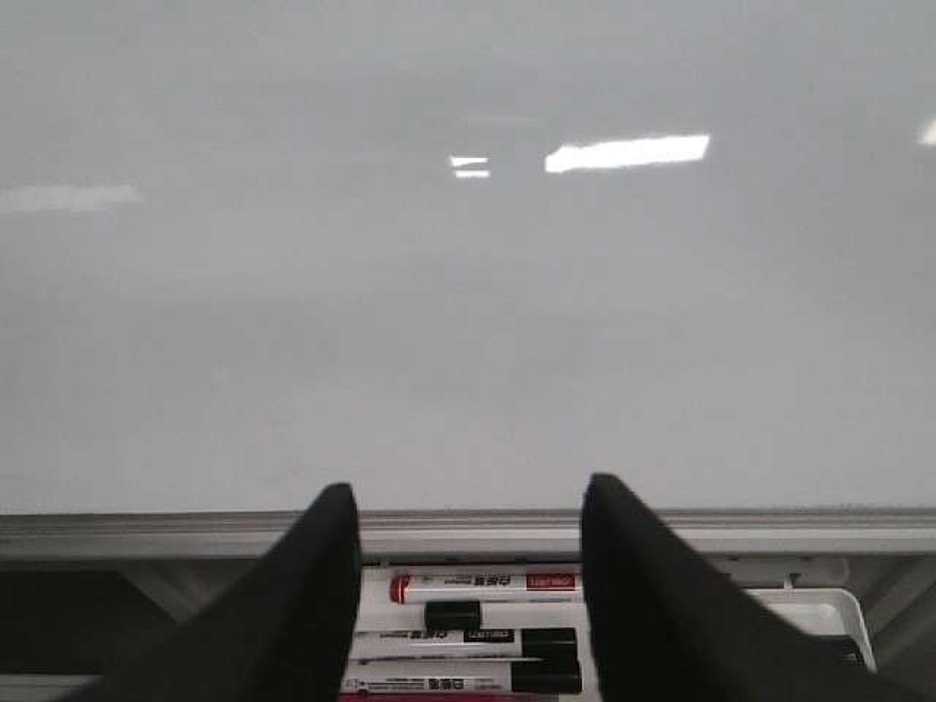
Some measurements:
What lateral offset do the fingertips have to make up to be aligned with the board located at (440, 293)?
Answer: Left by 1.1 cm
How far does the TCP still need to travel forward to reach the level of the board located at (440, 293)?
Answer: Around 15.3 cm
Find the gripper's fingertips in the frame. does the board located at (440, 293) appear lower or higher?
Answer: Higher
